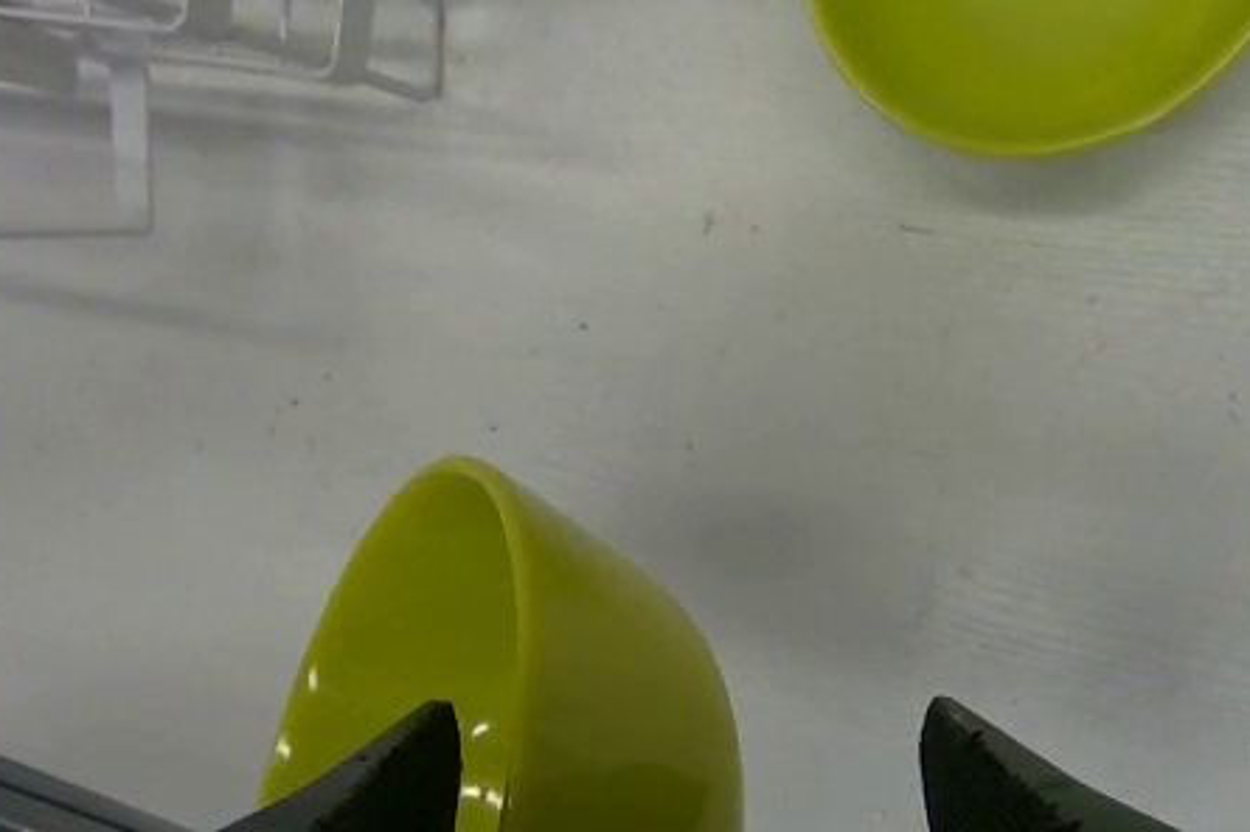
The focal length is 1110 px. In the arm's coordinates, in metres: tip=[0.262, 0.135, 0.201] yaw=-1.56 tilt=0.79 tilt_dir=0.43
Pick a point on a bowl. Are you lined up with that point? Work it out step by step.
Bowl: at (1007, 7)
Spot straight below the gripper: (691, 689)
Gap right in the picture ≈ 0.014 m
Gap up in the picture ≈ 0.133 m
Picture right, in the arm's axes = (cos(yaw), sin(yaw)) = (cos(-1.56), sin(-1.56)) = (0.011, -1.000)
Picture up, in the arm's axes = (-sin(yaw), cos(yaw)) = (1.000, 0.011)
Move = gap right × picture right + gap up × picture up = 0.014 × (0.011, -1.000) + 0.133 × (1.000, 0.011) = (0.133, -0.013) m
Goal = tip + move = (0.262, 0.135) + (0.133, -0.013) = (0.395, 0.122) m
Length of the move = √(0.133² + (-0.013)²) = 0.134 m
Lined up (within 0.02 m)? 0.134 ≥ 0.02, so no
